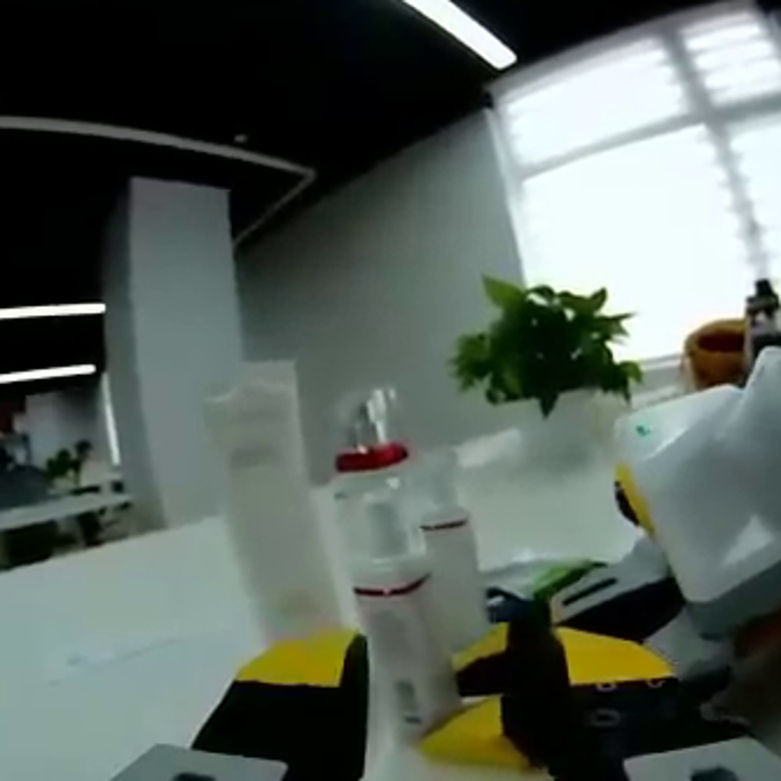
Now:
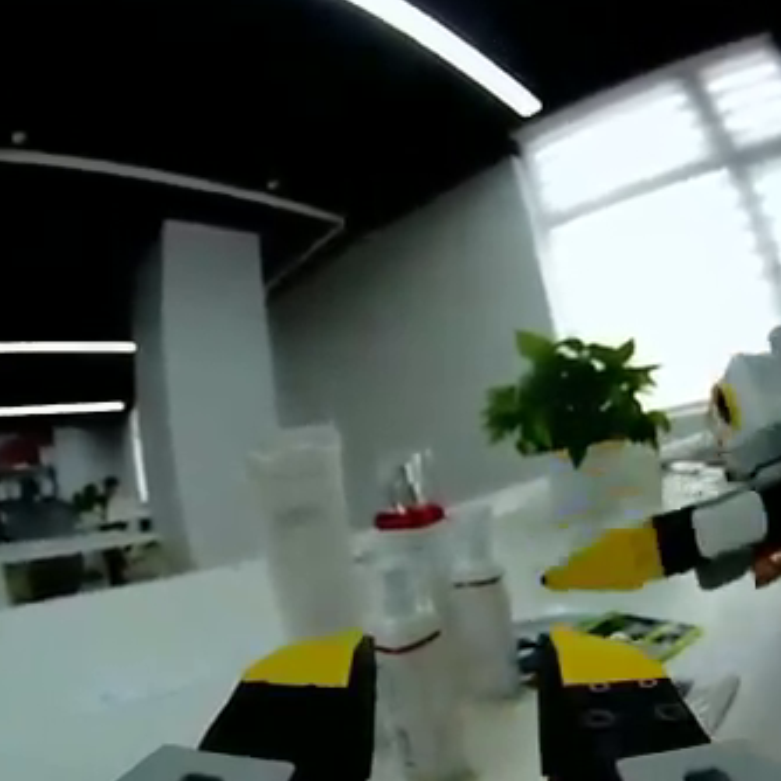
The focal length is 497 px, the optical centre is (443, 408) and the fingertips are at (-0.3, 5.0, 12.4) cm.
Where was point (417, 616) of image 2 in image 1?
[410, 556]
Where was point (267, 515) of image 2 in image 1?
[223, 456]
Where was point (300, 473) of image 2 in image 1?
[255, 413]
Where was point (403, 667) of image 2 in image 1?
[400, 612]
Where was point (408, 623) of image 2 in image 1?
[401, 563]
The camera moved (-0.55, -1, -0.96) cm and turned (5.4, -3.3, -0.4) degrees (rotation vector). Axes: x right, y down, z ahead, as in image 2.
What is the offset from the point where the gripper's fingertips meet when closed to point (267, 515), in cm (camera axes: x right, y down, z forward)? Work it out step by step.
Match in image 1: (223, 456)
Lens distortion: too large to triangulate
Estimated depth ≈ 24.1 cm
Right of the camera ≈ -9.1 cm
Down from the camera ≈ 5.5 cm
From the fingertips = (right, down, depth) - fingertips = (-9.1, 5.5, 24.1) - (-0.3, 5.0, 12.4) = (-8.8, 0.5, 11.7) cm
Between the fingers? no
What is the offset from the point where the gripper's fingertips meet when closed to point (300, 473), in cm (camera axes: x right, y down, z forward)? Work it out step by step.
Match in image 1: (255, 413)
Lens distortion: too large to triangulate
Estimated depth ≈ 25.2 cm
Right of the camera ≈ -7.5 cm
Down from the camera ≈ 3.4 cm
From the fingertips = (right, down, depth) - fingertips = (-7.5, 3.4, 25.2) - (-0.3, 5.0, 12.4) = (-7.2, -1.6, 12.8) cm
Between the fingers? no
